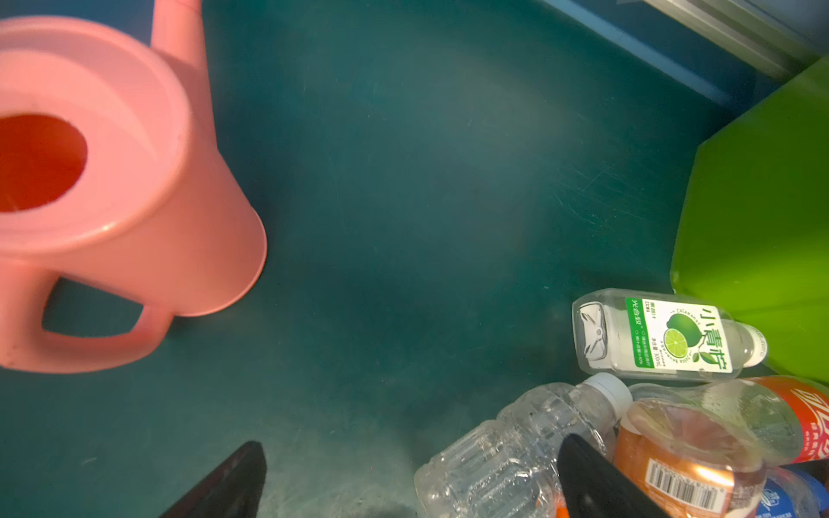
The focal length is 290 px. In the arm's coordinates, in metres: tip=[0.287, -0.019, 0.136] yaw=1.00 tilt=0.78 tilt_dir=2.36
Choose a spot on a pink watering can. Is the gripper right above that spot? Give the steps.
Pink watering can: pixel (128, 214)
Where the gripper would land: (372, 409)
Gap right in the picture ≈ -0.100 m
Gap up in the picture ≈ 0.075 m
Picture right, in the arm's axes = (cos(yaw), sin(yaw)) = (cos(1.00), sin(1.00)) = (0.540, 0.841)
Picture up, in the arm's axes = (-sin(yaw), cos(yaw)) = (-0.841, 0.540)
Move = gap right × picture right + gap up × picture up = -0.100 × (0.540, 0.841) + 0.075 × (-0.841, 0.540) = (-0.117, -0.044) m
Goal = tip + move = (0.287, -0.019) + (-0.117, -0.044) = (0.170, -0.063) m
Length of the move = √((-0.117)² + (-0.044)²) = 0.125 m
Lined up (within 0.02 m)? 0.125 ≥ 0.02, so no
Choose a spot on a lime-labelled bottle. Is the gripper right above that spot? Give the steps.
Lime-labelled bottle: pixel (646, 335)
Where the gripper would land: (372, 409)
Gap right in the picture ≈ 0.206 m
Gap up in the picture ≈ 0.047 m
Picture right, in the arm's axes = (cos(yaw), sin(yaw)) = (cos(1.00), sin(1.00)) = (0.540, 0.841)
Picture up, in the arm's axes = (-sin(yaw), cos(yaw)) = (-0.841, 0.540)
Move = gap right × picture right + gap up × picture up = 0.206 × (0.540, 0.841) + 0.047 × (-0.841, 0.540) = (0.072, 0.199) m
Goal = tip + move = (0.287, -0.019) + (0.072, 0.199) = (0.359, 0.180) m
Length of the move = √(0.072² + 0.199²) = 0.212 m
Lined up (within 0.02 m)? 0.212 ≥ 0.02, so no
